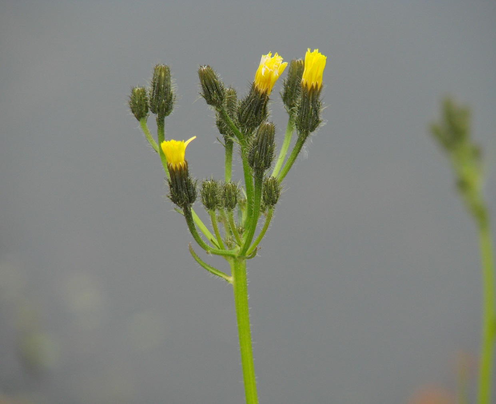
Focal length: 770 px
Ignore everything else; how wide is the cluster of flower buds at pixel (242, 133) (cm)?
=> 3.2cm.
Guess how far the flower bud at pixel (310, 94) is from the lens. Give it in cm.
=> 14.1cm.
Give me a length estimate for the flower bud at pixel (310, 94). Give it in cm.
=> 1.6cm.
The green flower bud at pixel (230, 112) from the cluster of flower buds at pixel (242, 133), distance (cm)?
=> 0.5cm.
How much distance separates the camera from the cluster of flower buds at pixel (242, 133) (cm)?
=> 13.9cm.
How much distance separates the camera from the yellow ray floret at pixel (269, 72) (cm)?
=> 13.9cm.
